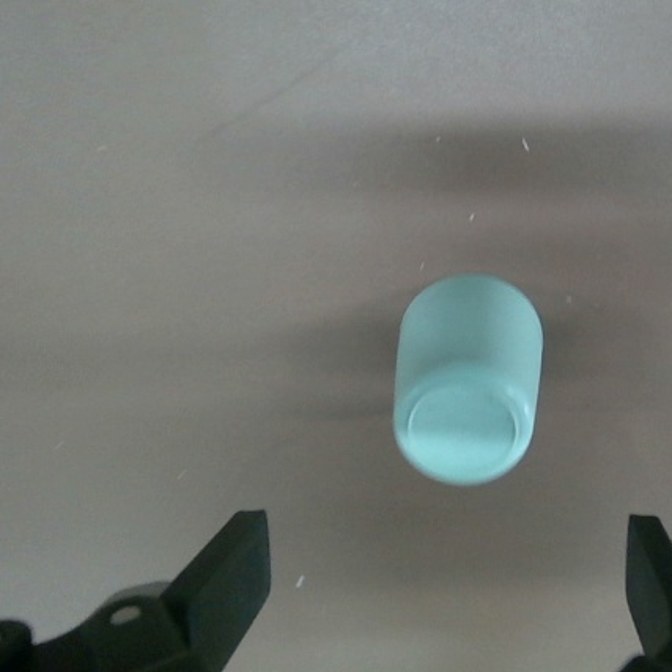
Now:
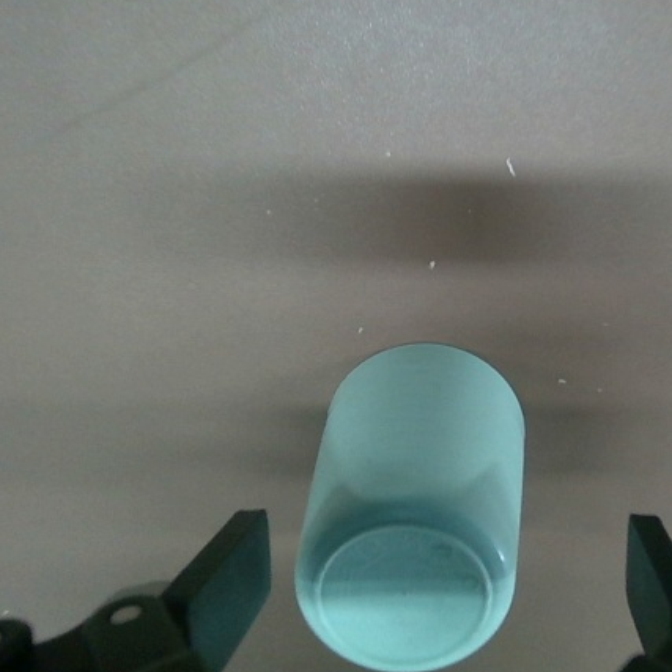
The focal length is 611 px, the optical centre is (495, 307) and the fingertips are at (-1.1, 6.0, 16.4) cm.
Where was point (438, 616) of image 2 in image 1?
[485, 444]
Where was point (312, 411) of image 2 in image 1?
[387, 328]
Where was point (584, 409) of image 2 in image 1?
[588, 323]
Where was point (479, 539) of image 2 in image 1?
[509, 394]
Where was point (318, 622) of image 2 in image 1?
[409, 446]
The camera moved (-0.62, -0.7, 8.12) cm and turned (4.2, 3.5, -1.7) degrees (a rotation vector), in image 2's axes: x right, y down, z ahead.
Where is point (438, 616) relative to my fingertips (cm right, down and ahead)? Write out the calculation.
In image 1: (485, 444)
Lens distortion: small
Without the rotation = (485, 444) rotated by (-4.2, -3.5, 1.7) degrees = (442, 491)
Shift in y = 491 − 616 = -125 px
Pixels from centre = 491 − 307 = 184 px
Depth = (focal length × move down − pixels from centre × move ahead) / shift = (611 × (-0.7) − 184 × 8.12) / (-125) = (-427.7 − 1494.08) / (-125) = -1921.78 / (-125) = 15.4 cm
Right of the camera = (x − centre x) × depth / focal length = (438 − 495) × 15.4 / 611 = -1.4 cm
Down from the camera = (y − centre y) × depth / focal length = (616 − 307) × 15.4 / 611 = 7.8 cm
Offset = (right, down, depth) − fingertips = (-1.4, 7.8, 15.4) − (-1.1, 6.0, 16.4) = (-0.3, 1.8, -1.0) cm
If I closed now, would that point be between the fingertips? maybe
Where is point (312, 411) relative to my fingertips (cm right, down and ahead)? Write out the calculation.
In image 1: (387, 328)
Lens distortion: small
Without the rotation = (387, 328) rotated by (-4.2, -3.5, 1.7) degrees = (346, 370)
Shift in y = 370 − 411 = -41 px
Pixels from centre = 370 − 307 = 63 px
Depth = (focal length × move down − pixels from centre × move ahead) / shift = (611 × (-0.7) − 63 × 8.12) / (-41) = (-427.7 − 511.56) / (-41) = -939.26 / (-41) = 22.9 cm
Right of the camera = (x − centre x) × depth / focal length = (312 − 495) × 22.9 / 611 = -6.9 cm
Down from the camera = (y − centre y) × depth / focal length = (411 − 307) × 22.9 / 611 = 3.9 cm
Offset = (right, down, depth) − fingertips = (-6.9, 3.9, 22.9) − (-1.1, 6.0, 16.4) = (-5.8, -2.1, 6.5) cm
If I closed now, would that point be between the fingertips? no
